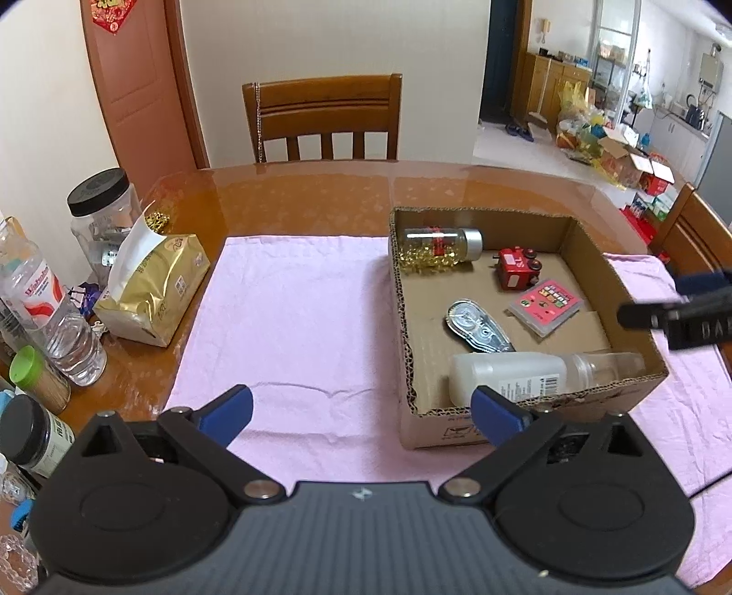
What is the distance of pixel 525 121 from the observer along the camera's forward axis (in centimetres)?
296.8

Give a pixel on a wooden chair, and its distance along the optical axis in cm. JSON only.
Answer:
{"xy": [323, 119], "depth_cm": 72.9}

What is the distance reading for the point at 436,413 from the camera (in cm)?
20.5

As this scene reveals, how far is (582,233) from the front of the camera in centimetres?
35.4

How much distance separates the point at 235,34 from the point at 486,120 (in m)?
2.623

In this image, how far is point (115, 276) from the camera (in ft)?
0.907

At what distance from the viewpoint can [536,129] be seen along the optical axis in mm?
2865

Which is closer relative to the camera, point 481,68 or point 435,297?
point 435,297

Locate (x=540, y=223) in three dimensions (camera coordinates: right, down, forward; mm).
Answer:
(223, -104, 379)

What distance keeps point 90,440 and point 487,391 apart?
13.3cm

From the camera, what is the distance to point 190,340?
0.333 m

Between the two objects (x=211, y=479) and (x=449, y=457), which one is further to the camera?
(x=449, y=457)

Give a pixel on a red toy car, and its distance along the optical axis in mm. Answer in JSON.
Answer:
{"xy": [517, 270], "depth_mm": 343}

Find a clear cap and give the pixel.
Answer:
[610,368]

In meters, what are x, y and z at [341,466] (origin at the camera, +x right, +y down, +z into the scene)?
(-0.017, 0.128, 0.253)

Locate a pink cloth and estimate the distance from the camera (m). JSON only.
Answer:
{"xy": [284, 311], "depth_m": 0.359}

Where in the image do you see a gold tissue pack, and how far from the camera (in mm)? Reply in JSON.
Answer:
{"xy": [156, 293], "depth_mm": 310}

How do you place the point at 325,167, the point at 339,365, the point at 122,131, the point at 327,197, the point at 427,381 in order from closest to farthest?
the point at 427,381 < the point at 339,365 < the point at 327,197 < the point at 325,167 < the point at 122,131

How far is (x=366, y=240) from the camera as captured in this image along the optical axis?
0.434m

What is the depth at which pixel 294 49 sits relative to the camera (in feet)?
4.833

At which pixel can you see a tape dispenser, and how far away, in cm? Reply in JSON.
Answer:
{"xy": [476, 327], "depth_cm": 30.7}

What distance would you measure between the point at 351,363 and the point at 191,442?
0.812 feet

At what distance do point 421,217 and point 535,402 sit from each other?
24.0cm
